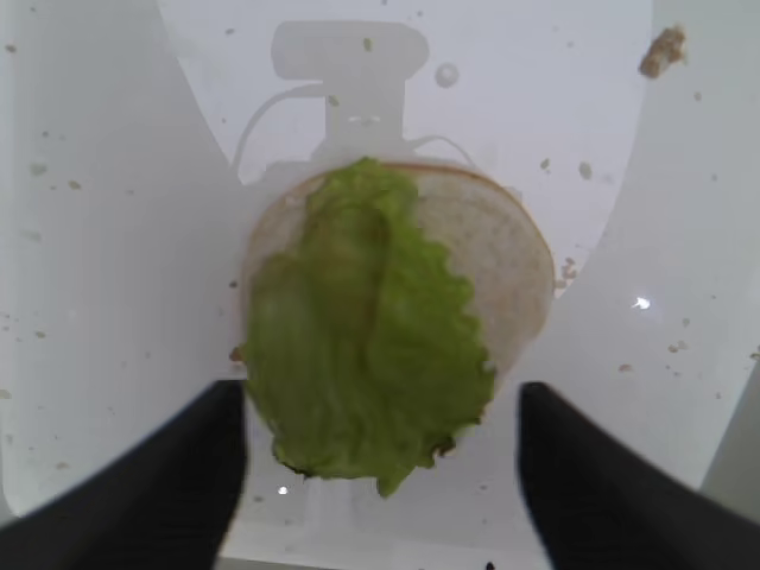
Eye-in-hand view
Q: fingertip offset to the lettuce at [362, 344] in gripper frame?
Left: 4 mm, up: 12 mm and forward: 13 mm
